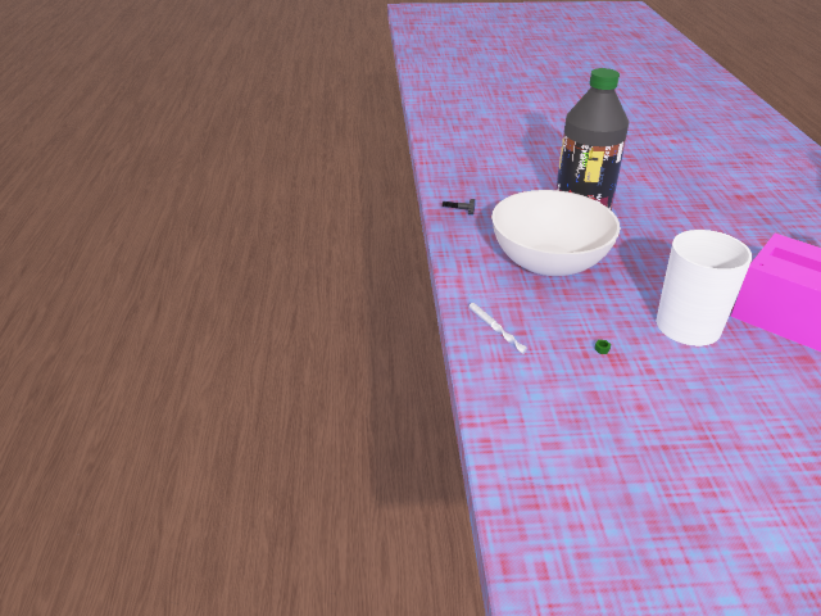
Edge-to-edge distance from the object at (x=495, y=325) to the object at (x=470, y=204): 17.8cm
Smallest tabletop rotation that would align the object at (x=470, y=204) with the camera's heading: 79°
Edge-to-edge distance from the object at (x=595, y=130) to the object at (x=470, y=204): 9.5cm
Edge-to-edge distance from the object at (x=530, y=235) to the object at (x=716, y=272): 6.5cm
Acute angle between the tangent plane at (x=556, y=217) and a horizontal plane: 56°
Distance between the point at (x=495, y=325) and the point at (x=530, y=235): 16.8cm
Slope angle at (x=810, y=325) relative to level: 90°
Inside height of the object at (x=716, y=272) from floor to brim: 8.5cm
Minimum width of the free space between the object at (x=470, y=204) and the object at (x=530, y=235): 6.1cm
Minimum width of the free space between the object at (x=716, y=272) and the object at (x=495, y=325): 13.8cm
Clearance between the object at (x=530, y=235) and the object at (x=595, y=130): 1.7cm
